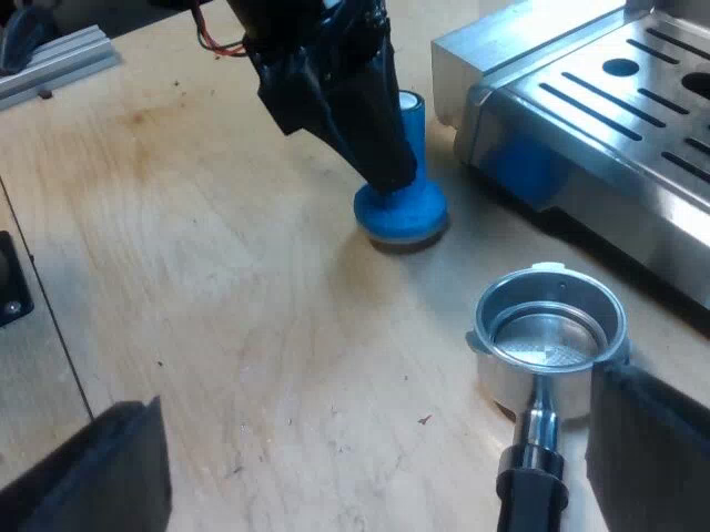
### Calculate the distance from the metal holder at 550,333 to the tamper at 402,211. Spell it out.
One hundred three millimetres

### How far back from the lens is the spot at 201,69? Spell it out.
Five hundred thirty-seven millimetres

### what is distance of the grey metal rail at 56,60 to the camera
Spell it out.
Five hundred thirty-eight millimetres

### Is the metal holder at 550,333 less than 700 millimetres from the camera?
Yes

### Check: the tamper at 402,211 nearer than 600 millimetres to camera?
Yes

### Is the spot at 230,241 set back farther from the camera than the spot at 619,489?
Yes

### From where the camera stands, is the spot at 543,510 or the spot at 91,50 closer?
The spot at 543,510

